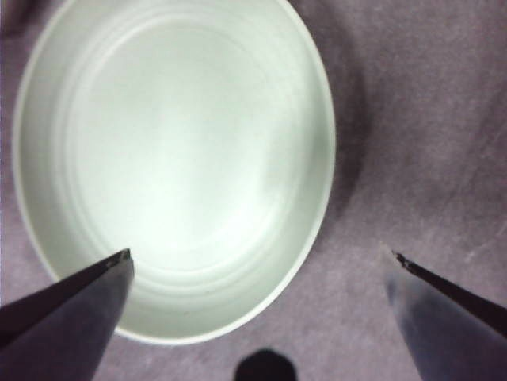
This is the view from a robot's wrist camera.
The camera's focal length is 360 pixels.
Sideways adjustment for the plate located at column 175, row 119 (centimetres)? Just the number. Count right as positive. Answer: -4.7
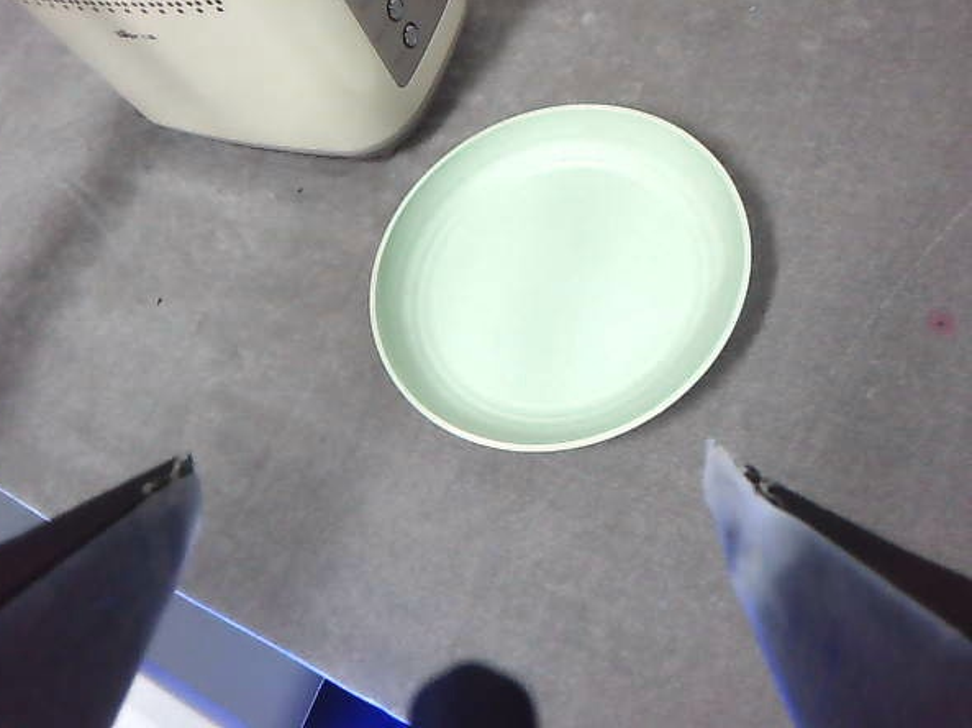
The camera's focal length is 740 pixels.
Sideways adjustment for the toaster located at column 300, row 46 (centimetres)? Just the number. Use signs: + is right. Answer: -8.2
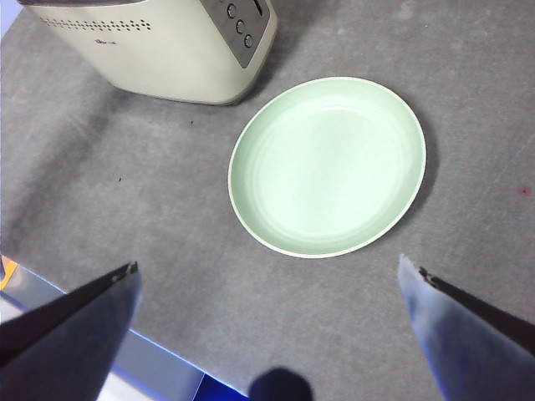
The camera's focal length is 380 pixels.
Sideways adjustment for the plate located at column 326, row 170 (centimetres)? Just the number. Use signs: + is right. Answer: 5.4
